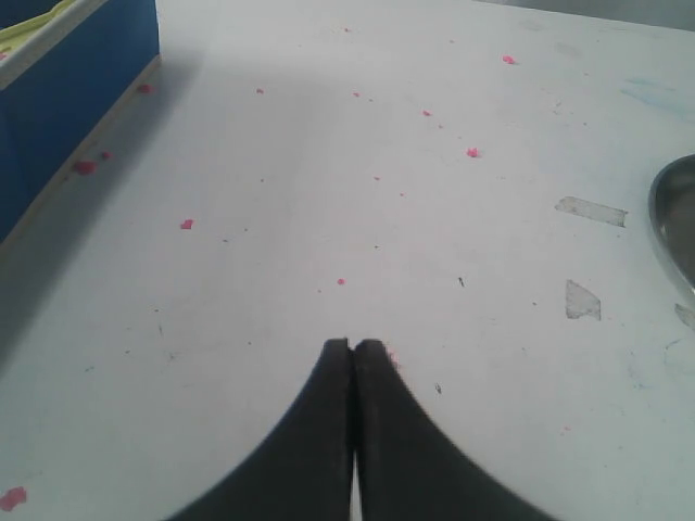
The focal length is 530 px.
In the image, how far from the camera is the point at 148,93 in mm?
406

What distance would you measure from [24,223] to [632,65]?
58.4 cm

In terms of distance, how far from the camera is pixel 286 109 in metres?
0.420

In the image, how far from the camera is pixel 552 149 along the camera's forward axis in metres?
0.434

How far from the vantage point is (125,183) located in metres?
0.334

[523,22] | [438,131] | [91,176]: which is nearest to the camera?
[91,176]

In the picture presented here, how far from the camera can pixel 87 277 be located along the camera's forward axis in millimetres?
280

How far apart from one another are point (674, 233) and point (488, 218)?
131mm

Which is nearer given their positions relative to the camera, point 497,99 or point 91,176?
point 91,176

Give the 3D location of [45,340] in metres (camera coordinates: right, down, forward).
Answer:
(-0.140, 0.048, 0.252)

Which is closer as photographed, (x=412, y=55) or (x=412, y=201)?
(x=412, y=201)

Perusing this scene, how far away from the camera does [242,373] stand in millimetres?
253

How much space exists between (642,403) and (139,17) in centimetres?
39.5

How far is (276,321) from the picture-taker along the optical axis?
0.276m

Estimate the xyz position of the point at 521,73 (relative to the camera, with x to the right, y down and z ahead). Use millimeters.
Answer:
(172, -159, 524)

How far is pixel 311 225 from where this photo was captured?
0.331 m

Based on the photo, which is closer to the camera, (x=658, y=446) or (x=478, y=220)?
(x=658, y=446)

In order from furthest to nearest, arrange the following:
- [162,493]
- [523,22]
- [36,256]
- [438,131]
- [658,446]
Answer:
[523,22]
[438,131]
[36,256]
[658,446]
[162,493]

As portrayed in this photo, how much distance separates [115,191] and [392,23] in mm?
362

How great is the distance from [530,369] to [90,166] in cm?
28.7

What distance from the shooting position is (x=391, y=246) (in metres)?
0.327

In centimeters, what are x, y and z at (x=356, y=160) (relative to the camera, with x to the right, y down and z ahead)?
(0.8, -5.5, 38.6)

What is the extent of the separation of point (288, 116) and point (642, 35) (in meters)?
0.480
